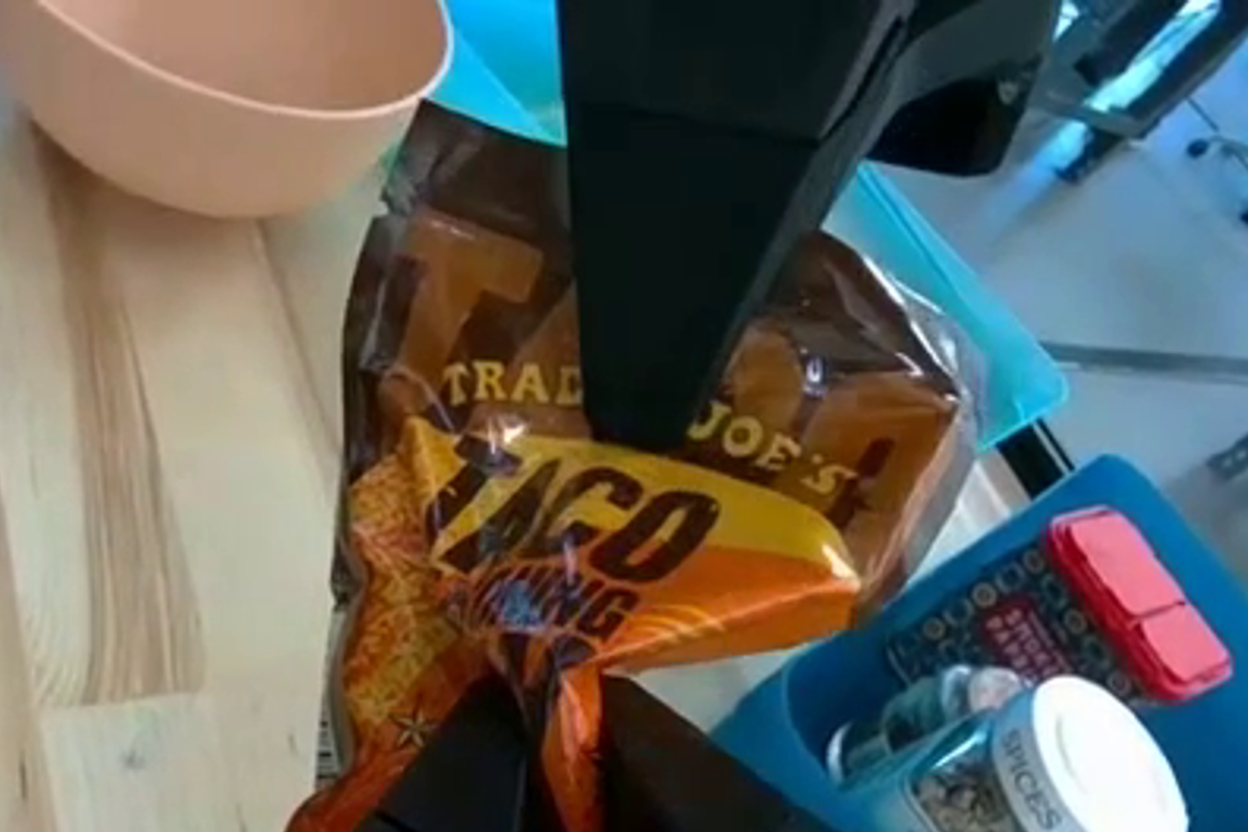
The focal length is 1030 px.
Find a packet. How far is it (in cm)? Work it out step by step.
Pixel: (559, 556)
Edges: (343, 502), (902, 579)
Size in pixels = √((902 - 343)² + (579 - 502)²) = 564 px
Physical size ≈ 6.4 cm
Depth = focal length · physical size / size in pixels = 1030 · 6.4 / 564 = 11.7 cm
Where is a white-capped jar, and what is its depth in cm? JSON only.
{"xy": [1028, 805], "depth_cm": 21.9}
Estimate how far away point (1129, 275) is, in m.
3.094
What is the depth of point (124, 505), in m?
0.281
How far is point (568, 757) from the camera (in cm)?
9.0
